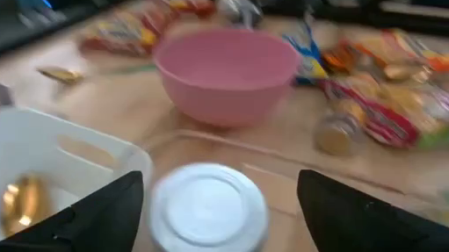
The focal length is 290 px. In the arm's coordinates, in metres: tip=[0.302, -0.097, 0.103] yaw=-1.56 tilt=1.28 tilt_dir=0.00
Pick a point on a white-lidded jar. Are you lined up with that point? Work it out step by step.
White-lidded jar: pixel (206, 214)
Spot straight below the gripper: (225, 186)
Gap right in the image ≈ -0.008 m
Gap up in the image ≈ -0.012 m
Image right, in the arm's axes = (cos(yaw), sin(yaw)) = (cos(-1.56), sin(-1.56)) = (0.011, -1.000)
Image up, in the arm's axes = (-sin(yaw), cos(yaw)) = (1.000, 0.011)
Move = gap right × image right + gap up × image up = -0.008 × (0.011, -1.000) + (-0.012) × (1.000, 0.011) = (-0.012, 0.008) m
New position = tip + move = (0.302, -0.097) + (-0.012, 0.008) = (0.290, -0.089) m
Distance to move = √((-0.012)² + 0.008²) = 0.014 m
Lined up (within 0.02 m)? 0.014 < 0.02, so yes
